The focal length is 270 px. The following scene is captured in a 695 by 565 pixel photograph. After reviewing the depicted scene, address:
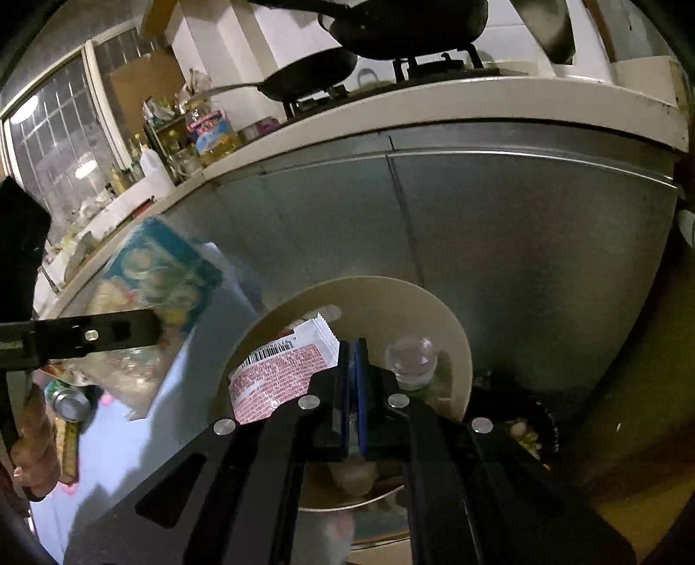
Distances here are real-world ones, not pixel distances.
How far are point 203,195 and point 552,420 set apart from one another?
1162 mm

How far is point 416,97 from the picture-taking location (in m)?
0.223

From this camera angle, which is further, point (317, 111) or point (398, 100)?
point (317, 111)

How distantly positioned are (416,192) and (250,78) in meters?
1.135

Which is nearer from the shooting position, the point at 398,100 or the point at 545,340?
the point at 398,100

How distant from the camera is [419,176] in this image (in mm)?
305

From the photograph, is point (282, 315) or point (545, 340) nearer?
point (282, 315)

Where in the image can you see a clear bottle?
(411, 358)

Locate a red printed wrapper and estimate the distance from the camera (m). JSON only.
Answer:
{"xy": [282, 378], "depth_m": 0.141}

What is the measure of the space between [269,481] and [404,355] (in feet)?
0.533

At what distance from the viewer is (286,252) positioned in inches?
28.93

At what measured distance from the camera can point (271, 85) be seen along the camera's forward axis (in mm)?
528

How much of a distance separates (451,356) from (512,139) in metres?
0.212

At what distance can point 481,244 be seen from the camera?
0.306 meters

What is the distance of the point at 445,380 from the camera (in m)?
0.178

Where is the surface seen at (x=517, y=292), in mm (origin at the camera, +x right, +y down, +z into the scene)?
(224, 9, 308)

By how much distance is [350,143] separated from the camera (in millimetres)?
343

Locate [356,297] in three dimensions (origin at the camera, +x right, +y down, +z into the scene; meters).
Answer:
(0.007, 0.012, 0.260)

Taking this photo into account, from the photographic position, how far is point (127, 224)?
649 mm
